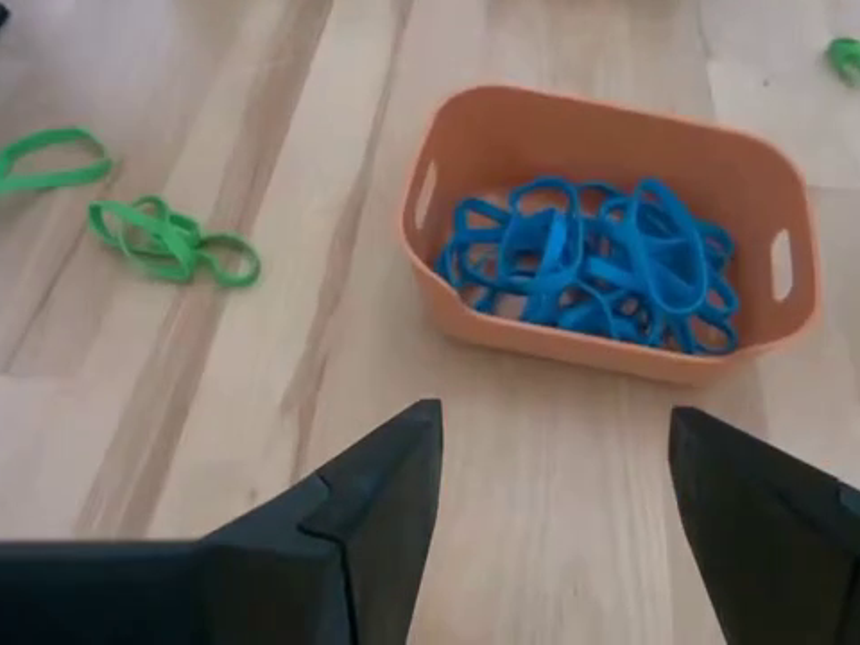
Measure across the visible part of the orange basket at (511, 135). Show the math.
True size ≈ 10.9 cm
Edge pixels: (588, 364), (638, 113)
Apparent size = sqrt((638 - 588)^2 + (364 - 113)^2) = 256 px
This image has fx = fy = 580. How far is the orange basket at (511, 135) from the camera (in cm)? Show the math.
Depth = focal length * true size / apparent size = 580 * 10.9 / 256 = 24.7 cm
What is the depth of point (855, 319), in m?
0.28
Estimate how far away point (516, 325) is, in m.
0.21
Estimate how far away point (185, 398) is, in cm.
22.5
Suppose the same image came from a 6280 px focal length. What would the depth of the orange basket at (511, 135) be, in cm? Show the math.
Depth = focal length * true size / apparent size = 6280 * 10.9 / 256 = 267.4 cm
